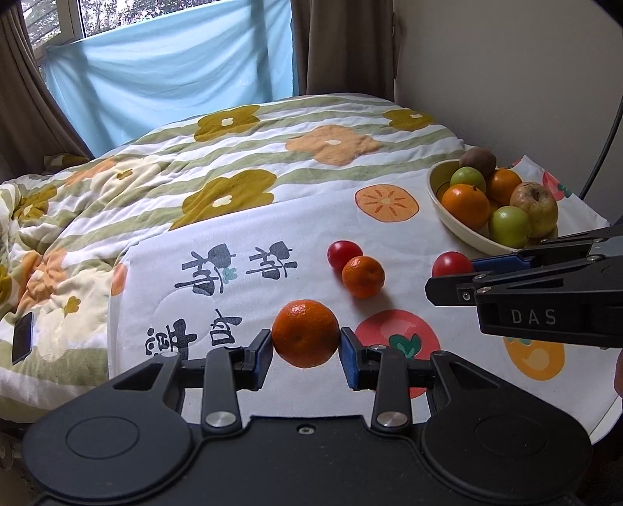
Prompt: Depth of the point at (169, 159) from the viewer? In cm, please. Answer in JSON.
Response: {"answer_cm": 88}

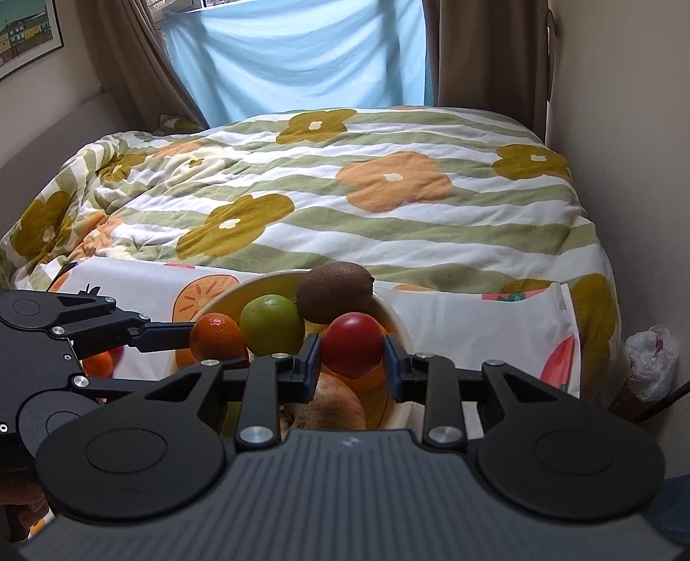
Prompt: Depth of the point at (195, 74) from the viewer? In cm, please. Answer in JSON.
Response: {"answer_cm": 135}

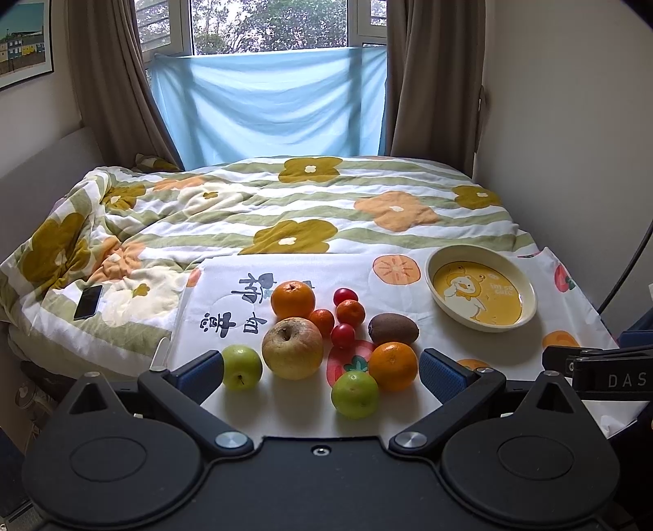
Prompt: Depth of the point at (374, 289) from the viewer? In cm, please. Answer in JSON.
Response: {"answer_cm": 48}

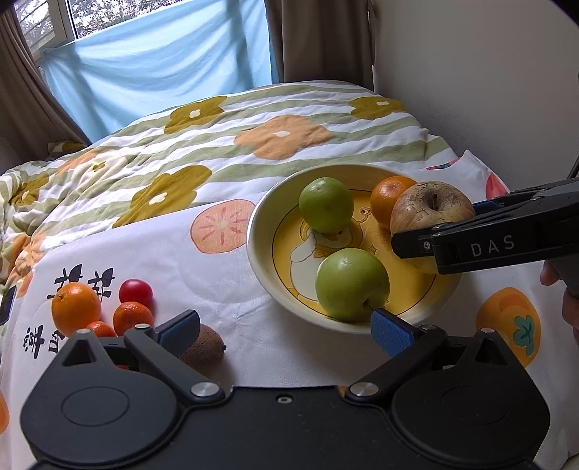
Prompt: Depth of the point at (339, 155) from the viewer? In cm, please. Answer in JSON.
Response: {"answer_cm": 69}

